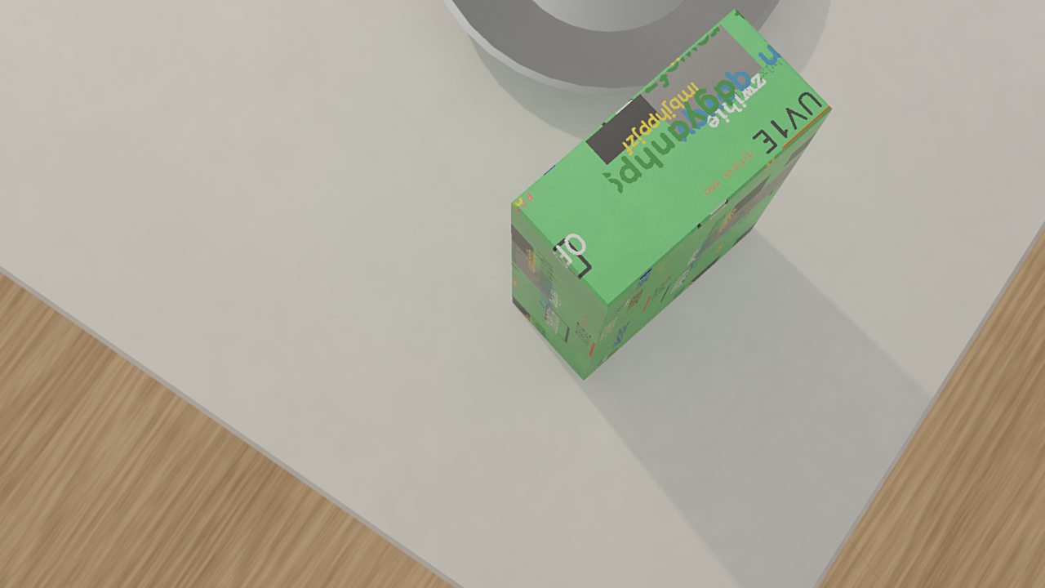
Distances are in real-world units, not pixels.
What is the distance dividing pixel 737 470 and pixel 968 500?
26.12 inches

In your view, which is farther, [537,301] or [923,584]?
[923,584]

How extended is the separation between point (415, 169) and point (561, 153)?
58mm

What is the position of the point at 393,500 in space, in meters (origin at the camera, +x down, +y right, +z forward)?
(0.079, -0.049, 0.592)

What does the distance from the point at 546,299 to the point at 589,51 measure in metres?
0.134

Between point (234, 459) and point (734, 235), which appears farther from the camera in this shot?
point (234, 459)

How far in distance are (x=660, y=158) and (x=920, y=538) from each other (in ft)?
2.693

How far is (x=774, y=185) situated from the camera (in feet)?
1.706

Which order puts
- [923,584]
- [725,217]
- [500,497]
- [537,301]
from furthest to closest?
[923,584]
[500,497]
[537,301]
[725,217]

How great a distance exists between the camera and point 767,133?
1.478 ft

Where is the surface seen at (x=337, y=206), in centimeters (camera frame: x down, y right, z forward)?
(-3.5, -7.3, 61.3)

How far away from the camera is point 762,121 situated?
0.451 metres

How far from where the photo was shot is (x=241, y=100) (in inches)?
24.43

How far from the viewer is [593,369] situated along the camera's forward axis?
0.592m

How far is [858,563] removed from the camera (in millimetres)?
1188

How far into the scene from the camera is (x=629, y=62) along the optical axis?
1.999 ft

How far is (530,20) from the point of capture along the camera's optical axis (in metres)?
0.618
